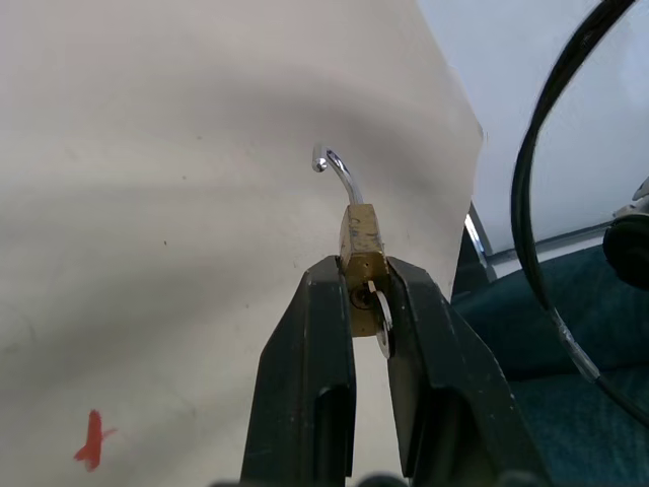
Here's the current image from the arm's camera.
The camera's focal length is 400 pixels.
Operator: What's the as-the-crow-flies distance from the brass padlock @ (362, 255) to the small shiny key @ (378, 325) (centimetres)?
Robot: 1.6 cm
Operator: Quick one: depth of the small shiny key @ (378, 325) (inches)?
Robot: 3.5 in
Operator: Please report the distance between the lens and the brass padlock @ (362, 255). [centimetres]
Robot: 8.9 cm
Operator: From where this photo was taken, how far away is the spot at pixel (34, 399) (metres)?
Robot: 0.109 m
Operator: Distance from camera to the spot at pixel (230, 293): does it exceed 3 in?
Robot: Yes
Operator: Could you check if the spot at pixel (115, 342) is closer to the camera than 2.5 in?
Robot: No
